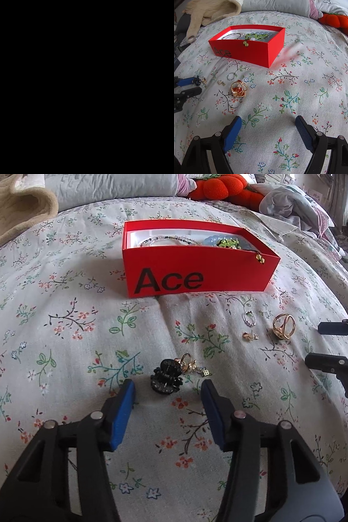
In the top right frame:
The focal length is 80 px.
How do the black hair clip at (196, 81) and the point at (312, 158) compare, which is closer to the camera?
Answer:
the point at (312, 158)
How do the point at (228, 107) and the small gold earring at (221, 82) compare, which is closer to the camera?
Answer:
the point at (228, 107)
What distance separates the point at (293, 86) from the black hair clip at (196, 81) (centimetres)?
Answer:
about 21.8 centimetres
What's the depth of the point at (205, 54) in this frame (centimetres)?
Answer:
about 23.1 centimetres
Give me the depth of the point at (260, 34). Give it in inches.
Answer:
about 6.4 inches
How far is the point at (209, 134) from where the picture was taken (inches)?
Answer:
about 3.9 inches
